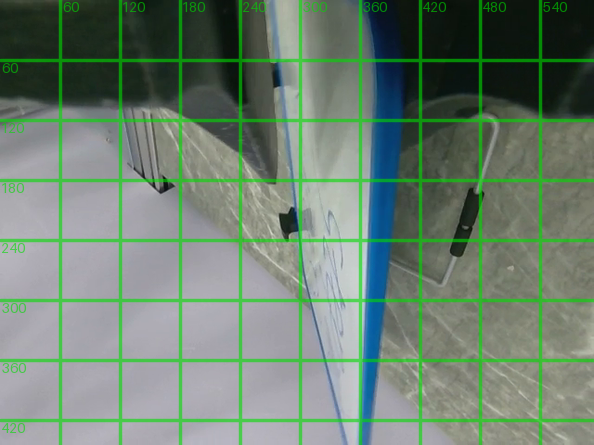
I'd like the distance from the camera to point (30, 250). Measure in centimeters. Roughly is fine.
51 cm
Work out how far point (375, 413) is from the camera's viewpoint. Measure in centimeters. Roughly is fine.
46 cm
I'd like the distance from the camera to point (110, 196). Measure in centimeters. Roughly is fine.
59 cm
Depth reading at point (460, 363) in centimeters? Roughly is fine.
35 cm
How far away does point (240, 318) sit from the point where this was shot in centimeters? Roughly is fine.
51 cm
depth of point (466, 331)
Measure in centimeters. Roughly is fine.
32 cm
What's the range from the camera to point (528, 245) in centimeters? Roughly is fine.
24 cm
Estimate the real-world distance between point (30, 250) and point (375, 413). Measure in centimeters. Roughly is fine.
53 cm
